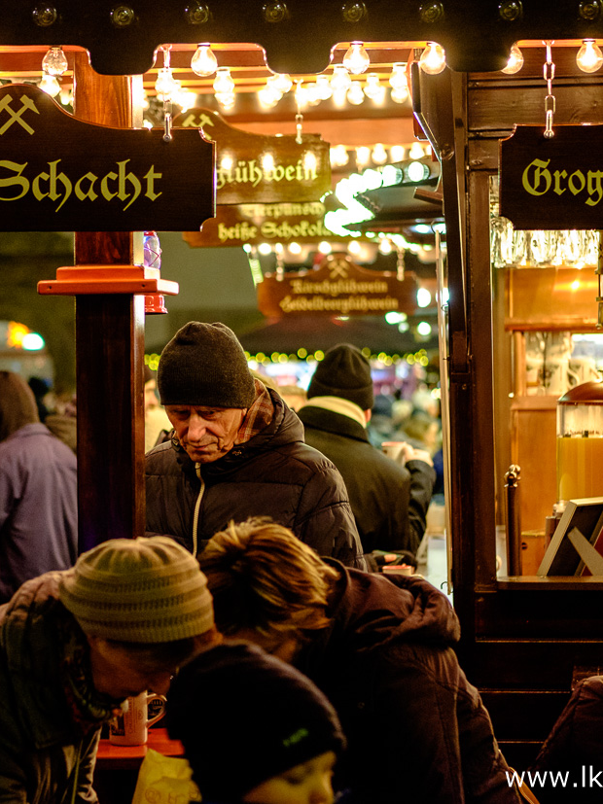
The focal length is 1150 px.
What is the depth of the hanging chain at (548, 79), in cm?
338.1
